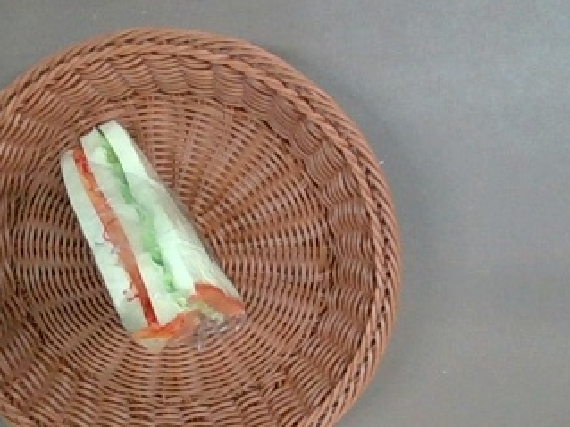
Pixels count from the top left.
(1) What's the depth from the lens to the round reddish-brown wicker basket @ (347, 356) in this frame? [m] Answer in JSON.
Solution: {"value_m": 0.443}
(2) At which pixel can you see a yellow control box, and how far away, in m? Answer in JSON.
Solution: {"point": null, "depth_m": null}
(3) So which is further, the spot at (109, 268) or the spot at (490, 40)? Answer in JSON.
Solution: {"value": "spot at (490, 40)"}
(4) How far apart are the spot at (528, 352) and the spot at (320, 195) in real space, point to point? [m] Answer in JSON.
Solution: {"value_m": 0.186}
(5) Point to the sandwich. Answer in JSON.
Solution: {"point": [145, 236]}
